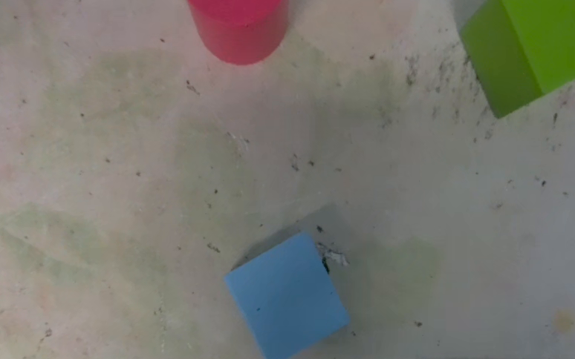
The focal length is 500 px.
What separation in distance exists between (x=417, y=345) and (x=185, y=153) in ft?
0.318

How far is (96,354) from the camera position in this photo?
158 millimetres

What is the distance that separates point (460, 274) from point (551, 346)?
3.9cm

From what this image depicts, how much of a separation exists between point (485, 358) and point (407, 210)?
5.4 centimetres

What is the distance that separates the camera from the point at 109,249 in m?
0.162

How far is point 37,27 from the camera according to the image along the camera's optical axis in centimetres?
16.9

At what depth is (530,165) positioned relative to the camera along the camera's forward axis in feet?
0.560

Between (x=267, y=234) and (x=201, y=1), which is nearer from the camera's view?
(x=201, y=1)

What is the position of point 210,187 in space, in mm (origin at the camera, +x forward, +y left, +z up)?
(165, 25, -4)

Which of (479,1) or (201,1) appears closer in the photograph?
(201,1)

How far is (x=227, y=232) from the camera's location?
0.164 metres

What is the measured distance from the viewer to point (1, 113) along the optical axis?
0.166m

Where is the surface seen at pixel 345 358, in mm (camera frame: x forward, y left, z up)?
(161, -19, -57)

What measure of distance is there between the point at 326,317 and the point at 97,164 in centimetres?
8.7

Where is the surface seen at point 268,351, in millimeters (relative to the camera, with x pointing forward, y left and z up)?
(146, 6, -50)

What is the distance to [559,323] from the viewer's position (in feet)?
0.543

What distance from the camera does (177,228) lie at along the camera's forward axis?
6.45 inches

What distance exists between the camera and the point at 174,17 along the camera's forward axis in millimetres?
171

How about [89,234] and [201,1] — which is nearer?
[201,1]

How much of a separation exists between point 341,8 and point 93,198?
3.88 inches
